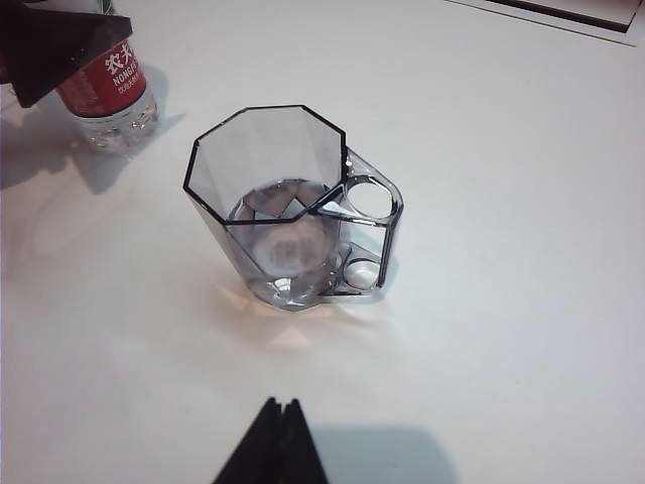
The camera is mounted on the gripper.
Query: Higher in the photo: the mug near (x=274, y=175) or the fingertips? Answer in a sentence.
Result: The mug near (x=274, y=175) is higher in the photo.
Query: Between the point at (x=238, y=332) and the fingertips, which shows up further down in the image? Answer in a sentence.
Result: The fingertips are further down in the image.
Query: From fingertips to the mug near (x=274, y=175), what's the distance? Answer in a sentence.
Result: The mug lies roughly 7.6 inches from the fingertips.
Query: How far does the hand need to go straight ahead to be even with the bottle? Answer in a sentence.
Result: Depth-wise, along the approach, the bottle lies in front of the fingers by 10.7 inches.
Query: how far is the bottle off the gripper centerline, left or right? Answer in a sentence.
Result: In the left-right direction, the bottle is displaced from the claw by 6.1 inches left.
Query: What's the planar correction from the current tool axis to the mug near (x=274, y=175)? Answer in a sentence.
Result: To line the gripper up with the mug near (x=274, y=175) in its own frame, it should move 1.1 inches left and 1.1 inches down.
